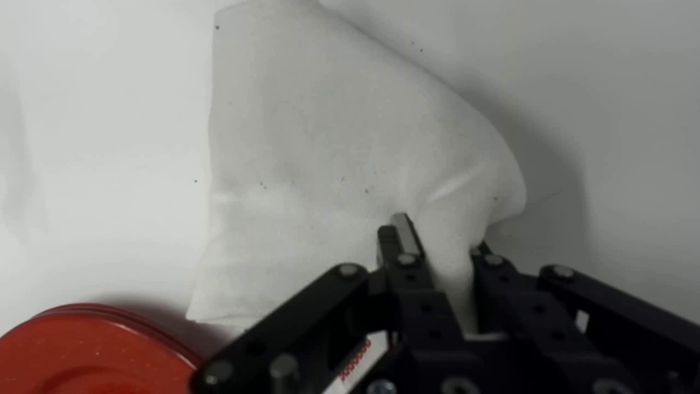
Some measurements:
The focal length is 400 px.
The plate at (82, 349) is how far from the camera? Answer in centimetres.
About 22.5 cm
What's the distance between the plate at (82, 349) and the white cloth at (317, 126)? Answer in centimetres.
About 18.2 cm
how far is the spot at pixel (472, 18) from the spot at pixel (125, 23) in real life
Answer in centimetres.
About 19.0 cm
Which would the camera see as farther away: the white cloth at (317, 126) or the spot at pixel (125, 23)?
The spot at pixel (125, 23)
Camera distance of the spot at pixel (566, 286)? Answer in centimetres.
About 11.6 cm
